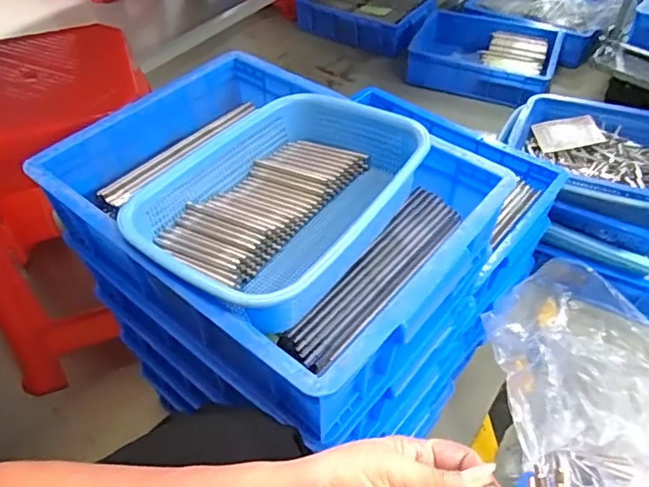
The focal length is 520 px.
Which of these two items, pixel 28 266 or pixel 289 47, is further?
pixel 289 47

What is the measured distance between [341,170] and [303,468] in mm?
362

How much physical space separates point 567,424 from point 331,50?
4.416 feet

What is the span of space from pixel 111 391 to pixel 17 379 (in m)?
0.18

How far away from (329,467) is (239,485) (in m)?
0.05

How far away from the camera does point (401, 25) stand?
5.399ft

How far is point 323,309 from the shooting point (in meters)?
0.48

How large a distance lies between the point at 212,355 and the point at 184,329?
0.04m

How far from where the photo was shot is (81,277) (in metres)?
1.12

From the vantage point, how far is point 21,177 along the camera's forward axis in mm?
663

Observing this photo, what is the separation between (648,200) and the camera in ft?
2.76

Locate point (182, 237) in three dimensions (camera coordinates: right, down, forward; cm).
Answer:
(-13.8, -0.6, 51.0)

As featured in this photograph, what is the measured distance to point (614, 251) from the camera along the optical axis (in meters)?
0.94

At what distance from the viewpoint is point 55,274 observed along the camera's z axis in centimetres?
110.0

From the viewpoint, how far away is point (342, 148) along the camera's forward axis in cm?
61.0

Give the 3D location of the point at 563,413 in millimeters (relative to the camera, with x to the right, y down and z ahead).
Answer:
(376, 266, 822)

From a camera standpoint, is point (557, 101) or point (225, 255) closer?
point (225, 255)

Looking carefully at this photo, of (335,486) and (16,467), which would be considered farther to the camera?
(16,467)

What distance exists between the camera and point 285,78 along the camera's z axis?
2.145 feet

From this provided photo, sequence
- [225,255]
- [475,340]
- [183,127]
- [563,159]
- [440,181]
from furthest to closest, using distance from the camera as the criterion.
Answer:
[563,159]
[475,340]
[183,127]
[440,181]
[225,255]

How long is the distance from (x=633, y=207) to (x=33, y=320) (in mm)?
977

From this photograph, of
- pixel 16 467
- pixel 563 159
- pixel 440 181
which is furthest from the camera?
pixel 563 159

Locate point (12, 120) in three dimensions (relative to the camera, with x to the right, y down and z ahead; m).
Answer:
(-0.392, -0.155, 0.658)
